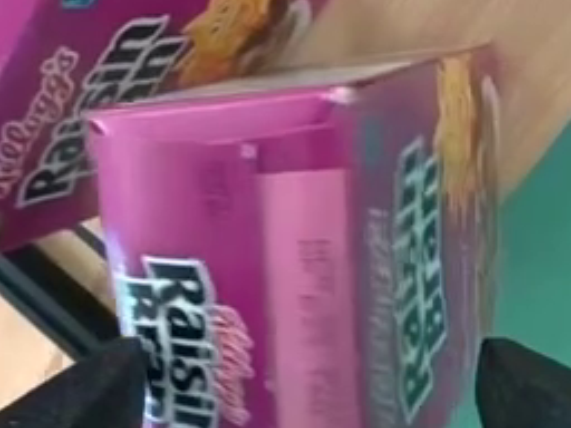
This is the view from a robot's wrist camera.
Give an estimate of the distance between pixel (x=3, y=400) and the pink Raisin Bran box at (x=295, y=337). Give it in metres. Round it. Somewhere around 0.33 metres.
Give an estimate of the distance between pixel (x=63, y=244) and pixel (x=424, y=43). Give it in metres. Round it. Somewhere around 0.20 metres.
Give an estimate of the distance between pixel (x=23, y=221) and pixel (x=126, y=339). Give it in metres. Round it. Somewhere around 0.06 metres.
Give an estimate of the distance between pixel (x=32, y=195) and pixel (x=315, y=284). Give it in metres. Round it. Somewhere around 0.08 metres.
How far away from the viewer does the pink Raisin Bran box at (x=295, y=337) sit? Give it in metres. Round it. I'd say 0.10 metres.
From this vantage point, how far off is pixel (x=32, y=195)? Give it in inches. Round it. That's 6 inches.
